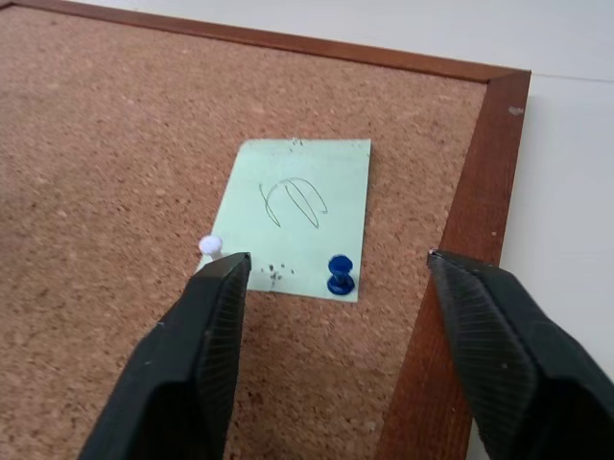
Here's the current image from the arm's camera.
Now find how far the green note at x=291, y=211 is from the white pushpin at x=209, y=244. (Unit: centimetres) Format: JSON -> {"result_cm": 3.4}
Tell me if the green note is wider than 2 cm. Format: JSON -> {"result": true}
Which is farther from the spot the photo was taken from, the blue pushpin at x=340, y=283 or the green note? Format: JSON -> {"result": "green note"}
